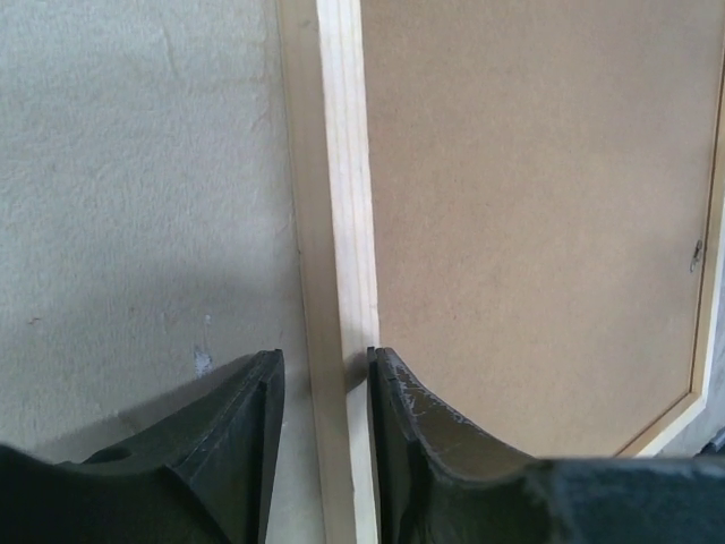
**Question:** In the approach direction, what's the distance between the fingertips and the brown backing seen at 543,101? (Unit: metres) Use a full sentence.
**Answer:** The approach-axis offset between the TCP and the brown backing seen at 543,101 is 0.124 metres.

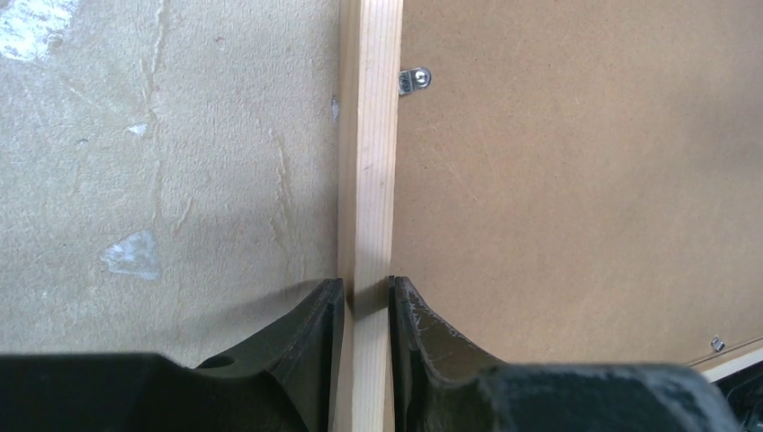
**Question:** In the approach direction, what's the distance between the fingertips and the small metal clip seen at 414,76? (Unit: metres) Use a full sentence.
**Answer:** The approach-axis offset between the TCP and the small metal clip seen at 414,76 is 0.059 metres.

